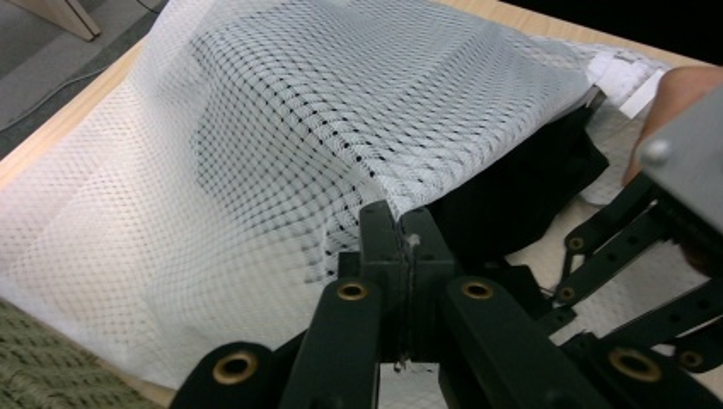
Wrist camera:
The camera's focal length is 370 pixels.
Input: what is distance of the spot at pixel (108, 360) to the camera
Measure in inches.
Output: 10in
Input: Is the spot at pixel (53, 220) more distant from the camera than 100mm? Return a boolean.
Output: true
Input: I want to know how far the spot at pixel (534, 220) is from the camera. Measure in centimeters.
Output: 25cm
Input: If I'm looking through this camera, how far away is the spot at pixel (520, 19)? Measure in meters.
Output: 0.38m
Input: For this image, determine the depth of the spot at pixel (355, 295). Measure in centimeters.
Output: 7cm
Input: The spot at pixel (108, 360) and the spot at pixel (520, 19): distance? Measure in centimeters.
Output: 46cm
